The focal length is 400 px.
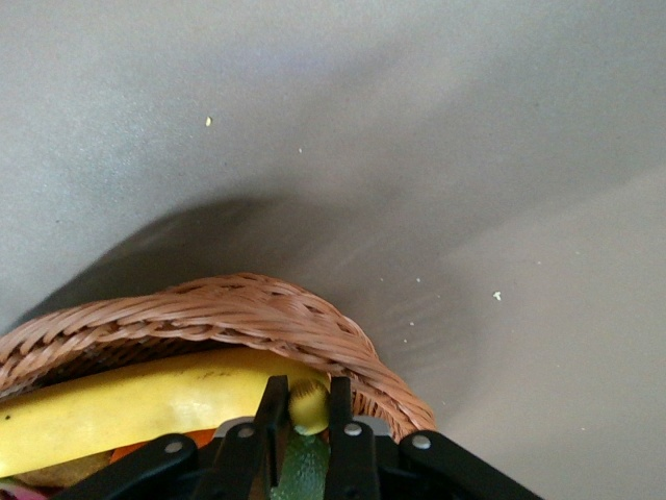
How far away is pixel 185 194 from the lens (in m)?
0.192

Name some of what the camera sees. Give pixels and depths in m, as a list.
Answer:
- basket [239,314]: 0.166 m

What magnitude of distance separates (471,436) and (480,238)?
16.8 centimetres

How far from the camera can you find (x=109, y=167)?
18.4cm

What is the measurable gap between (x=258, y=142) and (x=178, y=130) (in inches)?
1.39

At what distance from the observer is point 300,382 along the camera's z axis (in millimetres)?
163

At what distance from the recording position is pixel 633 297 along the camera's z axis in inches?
8.97

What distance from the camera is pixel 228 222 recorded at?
200 mm

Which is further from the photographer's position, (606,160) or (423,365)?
(423,365)

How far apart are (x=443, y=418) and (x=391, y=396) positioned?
13.2 cm

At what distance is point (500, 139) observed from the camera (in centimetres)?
18.0

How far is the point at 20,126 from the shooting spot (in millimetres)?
174

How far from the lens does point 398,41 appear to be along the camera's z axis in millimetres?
160

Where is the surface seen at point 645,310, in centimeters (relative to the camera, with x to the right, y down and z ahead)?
(18.1, 3.5, 23.3)

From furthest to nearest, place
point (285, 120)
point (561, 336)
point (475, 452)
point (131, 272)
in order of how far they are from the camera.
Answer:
point (475, 452) → point (561, 336) → point (131, 272) → point (285, 120)

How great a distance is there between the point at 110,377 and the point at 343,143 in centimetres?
15.6

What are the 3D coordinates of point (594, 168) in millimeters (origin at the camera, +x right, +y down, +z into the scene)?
(122, -39, 188)
